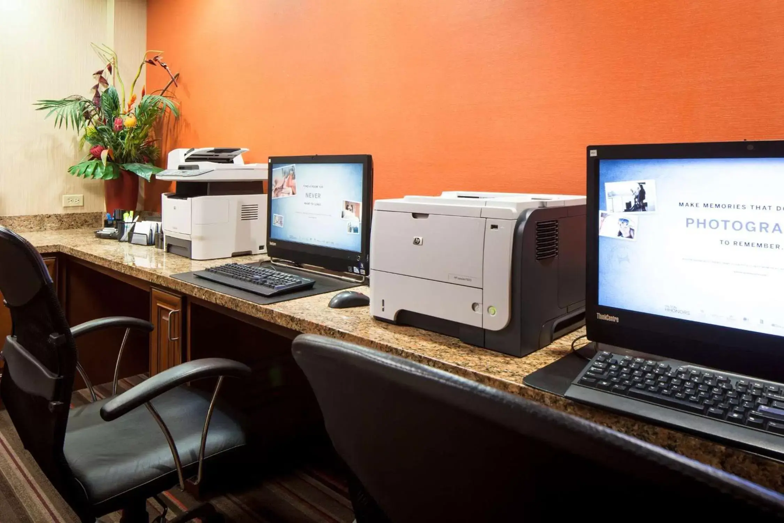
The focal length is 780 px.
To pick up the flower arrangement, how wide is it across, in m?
0.64 meters

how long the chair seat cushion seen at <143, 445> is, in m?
0.44 meters

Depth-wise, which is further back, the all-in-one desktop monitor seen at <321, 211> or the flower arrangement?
The flower arrangement

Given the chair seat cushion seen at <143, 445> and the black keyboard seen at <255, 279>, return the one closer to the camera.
The chair seat cushion

